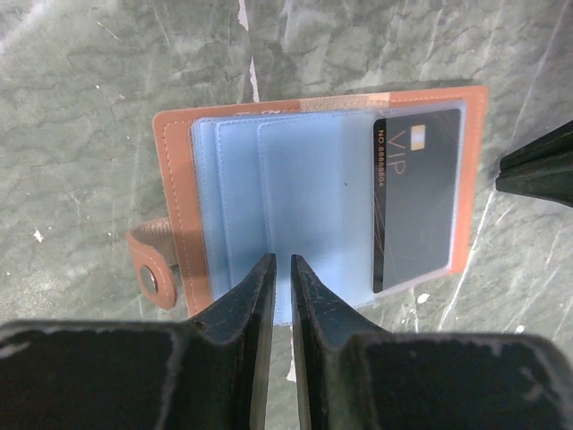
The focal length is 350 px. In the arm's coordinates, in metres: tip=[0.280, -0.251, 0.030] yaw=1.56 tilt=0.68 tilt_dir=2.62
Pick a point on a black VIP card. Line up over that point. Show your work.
Black VIP card: at (416, 145)
Where the gripper would land: (288, 261)
Gap right in the picture ≈ 0.067 m
Gap up in the picture ≈ 0.046 m
Picture right, in the arm's axes = (cos(yaw), sin(yaw)) = (cos(1.56), sin(1.56)) = (0.011, 1.000)
Picture up, in the arm's axes = (-sin(yaw), cos(yaw)) = (-1.000, 0.011)
Move = gap right × picture right + gap up × picture up = 0.067 × (0.011, 1.000) + 0.046 × (-1.000, 0.011) = (-0.045, 0.068) m
Goal = tip + move = (0.280, -0.251) + (-0.045, 0.068) = (0.235, -0.183) m
Length of the move = √((-0.045)² + 0.068²) = 0.082 m
Lined up before moving (within 0.02 m)? 0.082 ≥ 0.02, so no
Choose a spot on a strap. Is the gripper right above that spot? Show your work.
Strap: at (149, 241)
Where the gripper would land: (288, 261)
Gap right in the picture ≈ -0.054 m
Gap up in the picture ≈ 0.011 m
Picture right, in the arm's axes = (cos(yaw), sin(yaw)) = (cos(1.56), sin(1.56)) = (0.011, 1.000)
Picture up, in the arm's axes = (-sin(yaw), cos(yaw)) = (-1.000, 0.011)
Move = gap right × picture right + gap up × picture up = -0.054 × (0.011, 1.000) + 0.011 × (-1.000, 0.011) = (-0.012, -0.054) m
Goal = tip + move = (0.280, -0.251) + (-0.012, -0.054) = (0.268, -0.305) m
Length of the move = √((-0.012)² + (-0.054)²) = 0.055 m
Lined up (within 0.02 m)? 0.055 ≥ 0.02, so no
